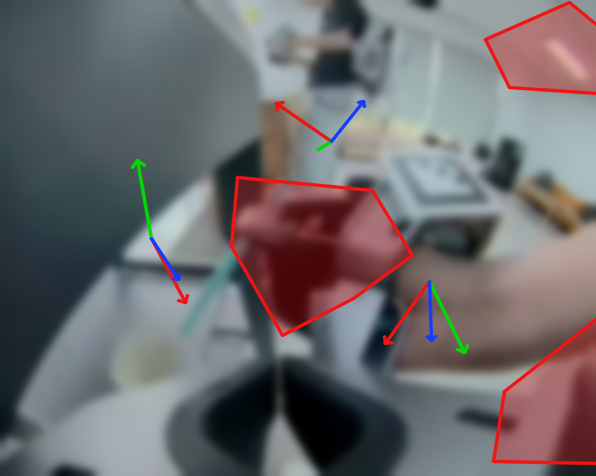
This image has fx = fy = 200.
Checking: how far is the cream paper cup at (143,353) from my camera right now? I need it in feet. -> 0.5 feet.
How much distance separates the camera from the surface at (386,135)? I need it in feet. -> 11.2 feet.
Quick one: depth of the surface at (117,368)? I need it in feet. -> 0.4 feet.
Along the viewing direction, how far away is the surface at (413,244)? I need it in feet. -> 0.3 feet.
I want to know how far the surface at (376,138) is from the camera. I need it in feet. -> 11.2 feet.
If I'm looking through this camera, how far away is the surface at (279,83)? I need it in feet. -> 9.1 feet.
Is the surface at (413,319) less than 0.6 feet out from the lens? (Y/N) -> Y.
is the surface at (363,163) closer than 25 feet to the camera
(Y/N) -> Y.
